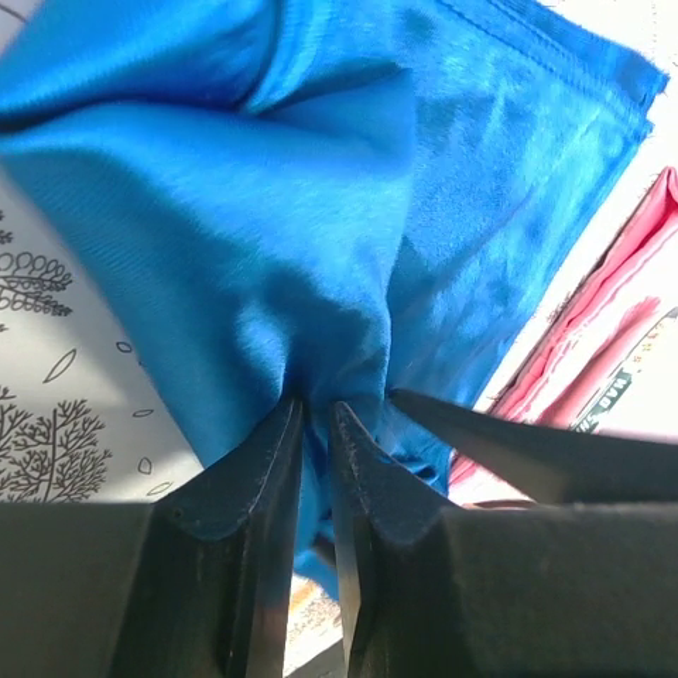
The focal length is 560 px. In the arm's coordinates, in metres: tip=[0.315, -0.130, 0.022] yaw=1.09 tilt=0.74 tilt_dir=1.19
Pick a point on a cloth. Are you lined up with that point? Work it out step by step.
Cloth: at (297, 189)
Spot straight below the gripper: (311, 411)
Offset right in the picture ≈ -0.002 m
Offset up in the picture ≈ 0.066 m
Picture right, in the arm's axes = (cos(yaw), sin(yaw)) = (cos(1.09), sin(1.09)) = (0.462, 0.887)
Picture up, in the arm's axes = (-sin(yaw), cos(yaw)) = (-0.887, 0.462)
Move = offset right * picture right + offset up * picture up = -0.002 * (0.462, 0.887) + 0.066 * (-0.887, 0.462) = (-0.059, 0.029) m
New position = tip + move = (0.315, -0.130) + (-0.059, 0.029) = (0.256, -0.101) m
Distance to move = sqrt((-0.059)^2 + 0.029^2) = 0.066 m
Lined up (within 0.02 m)? 0.066 >= 0.02, so no
